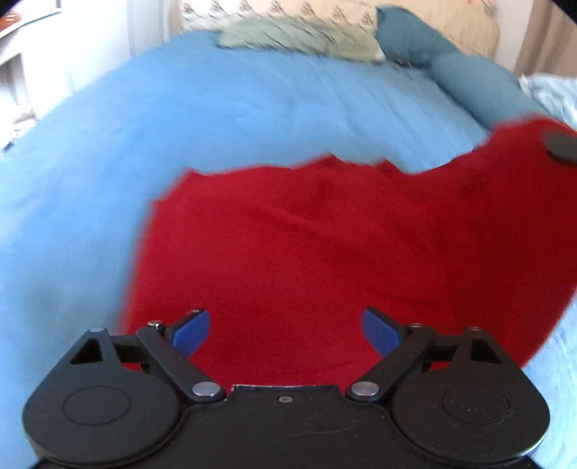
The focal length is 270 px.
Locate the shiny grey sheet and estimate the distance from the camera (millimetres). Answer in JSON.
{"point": null, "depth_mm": null}

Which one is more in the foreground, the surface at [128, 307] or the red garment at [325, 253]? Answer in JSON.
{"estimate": "surface at [128, 307]"}

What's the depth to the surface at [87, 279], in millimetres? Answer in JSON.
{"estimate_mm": 184}

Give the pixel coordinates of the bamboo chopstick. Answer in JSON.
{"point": null}

